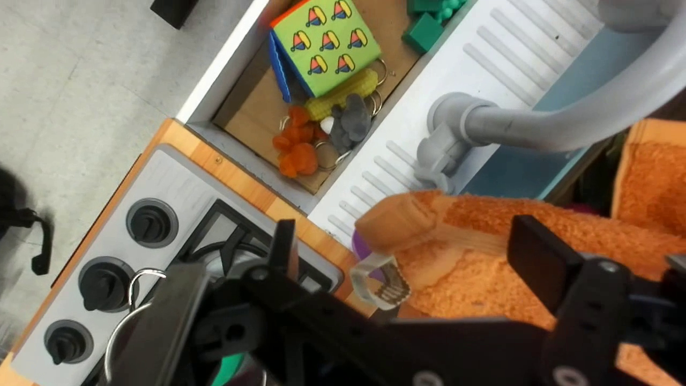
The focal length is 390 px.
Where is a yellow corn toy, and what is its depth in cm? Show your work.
Location: (343, 95)
Opposite edges: (308, 114), (378, 75)
Apparent size = √((378 - 308)² + (114 - 75)²) = 80 px
Real size ≈ 8.2 cm
Distance = focal length × real size / apparent size = 390 × 8.2 / 80 = 40.0 cm
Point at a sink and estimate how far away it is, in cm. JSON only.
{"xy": [475, 173], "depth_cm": 30.9}
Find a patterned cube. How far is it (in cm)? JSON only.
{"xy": [329, 47], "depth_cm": 35.6}
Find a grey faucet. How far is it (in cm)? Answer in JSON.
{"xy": [536, 126], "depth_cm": 19.1}
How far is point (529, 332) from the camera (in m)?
0.097
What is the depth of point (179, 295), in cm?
10.3
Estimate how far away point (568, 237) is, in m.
0.189
